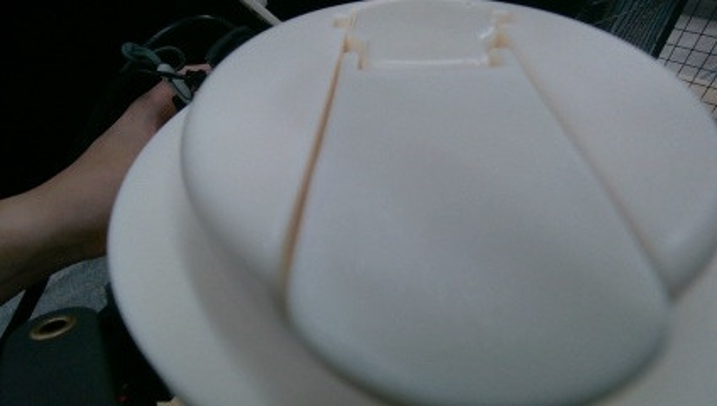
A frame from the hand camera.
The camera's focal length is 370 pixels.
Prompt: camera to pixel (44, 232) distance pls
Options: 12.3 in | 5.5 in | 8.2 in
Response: 8.2 in

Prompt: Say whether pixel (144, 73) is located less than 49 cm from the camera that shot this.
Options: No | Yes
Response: Yes

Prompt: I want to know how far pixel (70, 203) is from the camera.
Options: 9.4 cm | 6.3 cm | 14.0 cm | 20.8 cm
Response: 20.8 cm

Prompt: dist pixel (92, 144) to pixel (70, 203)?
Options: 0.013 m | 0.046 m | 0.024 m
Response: 0.046 m

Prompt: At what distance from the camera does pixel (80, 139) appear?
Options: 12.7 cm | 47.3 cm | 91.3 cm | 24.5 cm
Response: 24.5 cm

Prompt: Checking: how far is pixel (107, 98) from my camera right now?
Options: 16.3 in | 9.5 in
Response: 9.5 in

